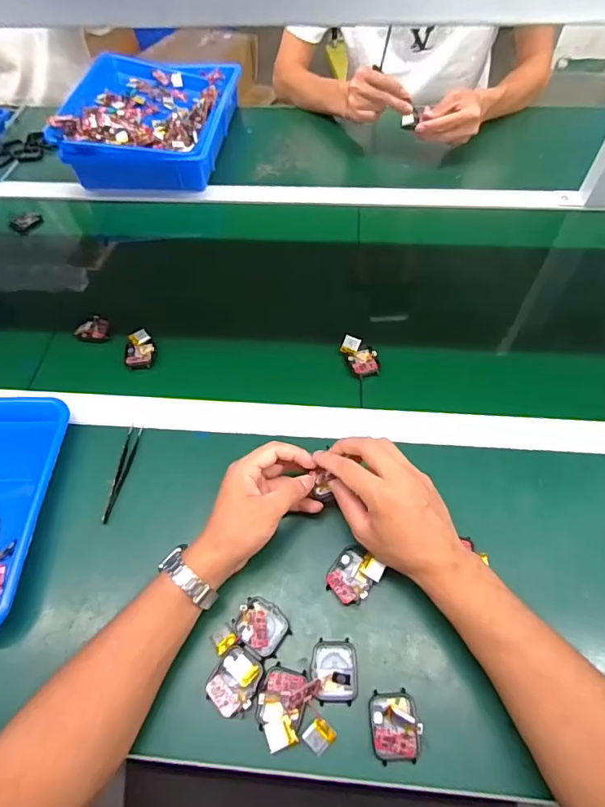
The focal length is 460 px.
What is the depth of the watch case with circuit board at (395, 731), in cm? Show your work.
Edges: (395, 691), (395, 761)
Actual size ≈ 5.6 cm
Apparent size = 761 − 691 = 70 px
Distance = focal length × actual size / apparent size = 460 × 5.6 / 70 = 36.8 cm
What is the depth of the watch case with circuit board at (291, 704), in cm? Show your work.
Edges: (301, 673), (271, 752)
Actual size ≈ 6.9 cm
Apparent size = √((301 − 271)² + (752 − 673)²) = 85 px
Distance = focal length × actual size / apparent size = 460 × 6.9 / 85 = 37.3 cm
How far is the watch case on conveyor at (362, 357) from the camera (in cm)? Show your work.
Edges: (348, 334), (369, 377)
Actual size ≈ 5.9 cm
Apparent size = √((369 − 348)² + (377 − 334)²) = 48 px
Distance = focal length × actual size / apparent size = 460 × 5.9 / 48 = 56.5 cm
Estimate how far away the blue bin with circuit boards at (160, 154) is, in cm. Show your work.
Edges: (47, 124), (230, 124)
Actual size ≈ 33.4 cm
Apparent size = 230 − 47 = 183 px
Distance = focal length × actual size / apparent size = 460 × 33.4 / 183 = 84.0 cm
